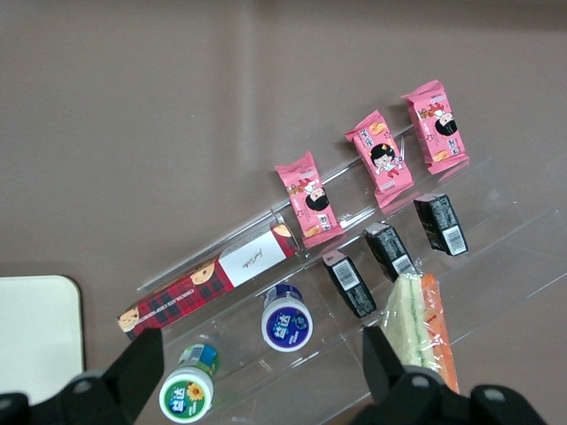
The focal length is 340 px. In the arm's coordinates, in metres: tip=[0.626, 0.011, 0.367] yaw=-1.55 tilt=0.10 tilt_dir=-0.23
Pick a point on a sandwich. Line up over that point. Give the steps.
Sandwich: at (416, 328)
Going straight down, the gripper lands at: (275, 251)
Error right in the picture ≈ 0.140 m
Error up in the picture ≈ -0.069 m
Picture right, in the arm's axes = (cos(yaw), sin(yaw)) = (cos(-1.55), sin(-1.55)) = (0.021, -1.000)
Picture up, in the arm's axes = (-sin(yaw), cos(yaw)) = (1.000, 0.021)
Move = error right · picture right + error up · picture up = 0.140 · (0.021, -1.000) + (-0.069) · (1.000, 0.021) = (-0.066, -0.141) m
Goal = tip + move = (0.626, 0.011) + (-0.066, -0.141) = (0.560, -0.130) m
Length of the move = √((-0.066)² + (-0.141)²) = 0.156 m
Lined up before the move (within 0.02 m)? 0.156 ≥ 0.02, so no
